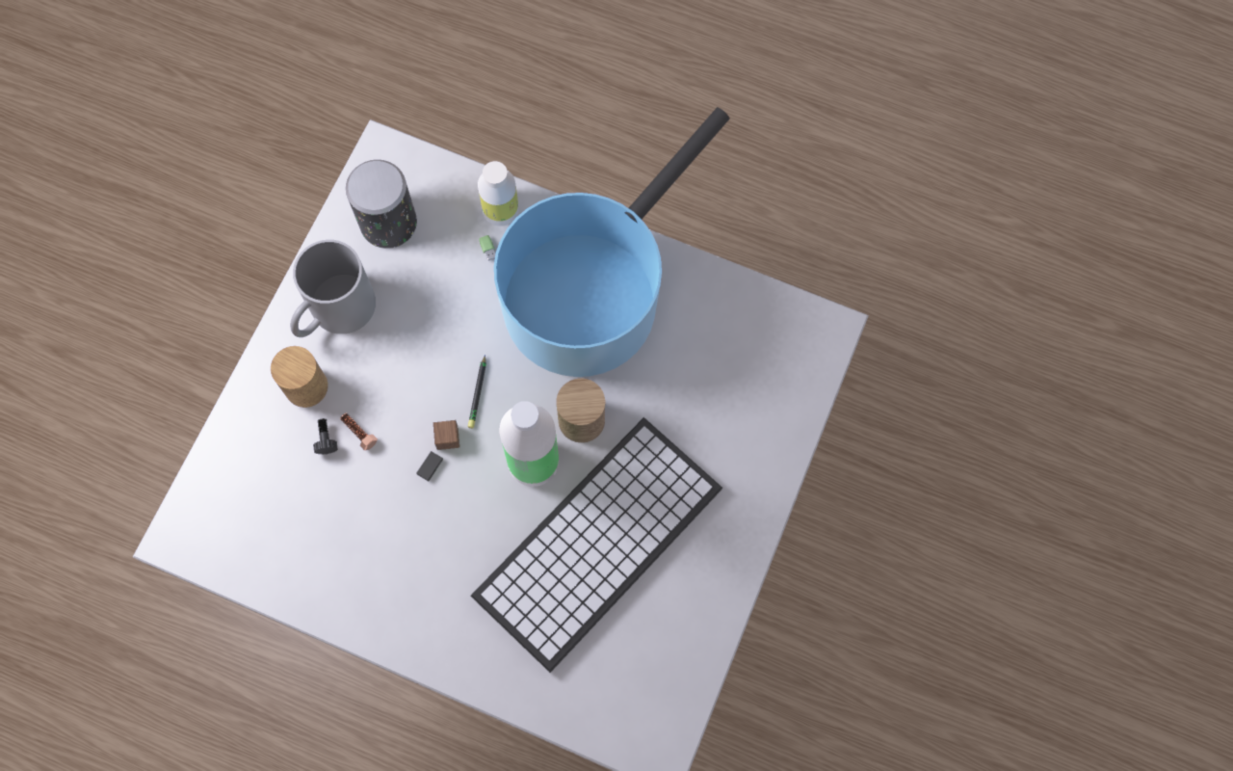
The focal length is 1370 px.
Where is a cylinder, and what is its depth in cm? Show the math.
Location: (581, 410)
Edge pixels: (557, 411), (604, 411)
Apparent size = 604 − 557 = 47 px
Actual size ≈ 5.6 cm
Distance = focal length × actual size ÷ apparent size = 1370 × 5.6 ÷ 47 = 163.2 cm
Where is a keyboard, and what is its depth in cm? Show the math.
Location: (596, 544)
Edge pixels: (509, 634), (684, 453)
Apparent size = √((684 − 509)² + (634 − 453)²) = 252 px
Actual size ≈ 30.0 cm
Distance = focal length × actual size ÷ apparent size = 1370 × 30.0 ÷ 252 = 163.1 cm
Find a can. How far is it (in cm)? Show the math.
Location: (381, 203)
Edge pixels: (367, 161), (395, 247)
Apparent size = √((395 − 367)² + (247 − 161)²) = 90 px
Actual size ≈ 11.8 cm
Distance = focal length × actual size ÷ apparent size = 1370 × 11.8 ÷ 90 = 179.6 cm
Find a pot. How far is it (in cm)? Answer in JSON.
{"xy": [587, 273], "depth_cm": 174.4}
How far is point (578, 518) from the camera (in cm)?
163.1
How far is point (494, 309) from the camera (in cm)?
173.1
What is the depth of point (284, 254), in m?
2.621
